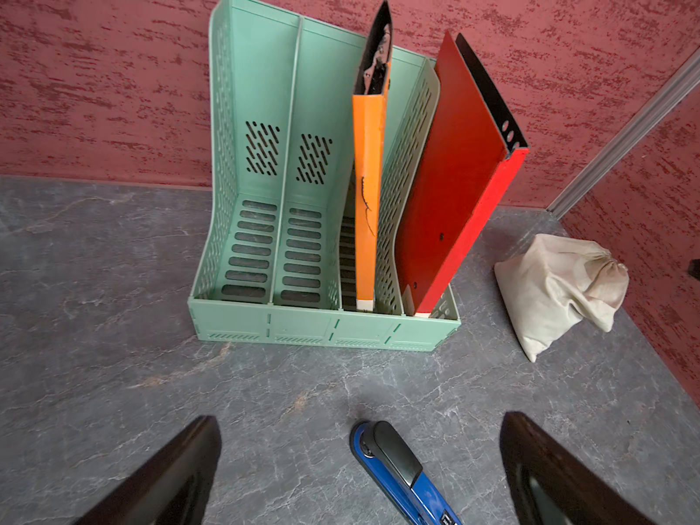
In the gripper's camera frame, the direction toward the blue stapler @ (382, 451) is down.
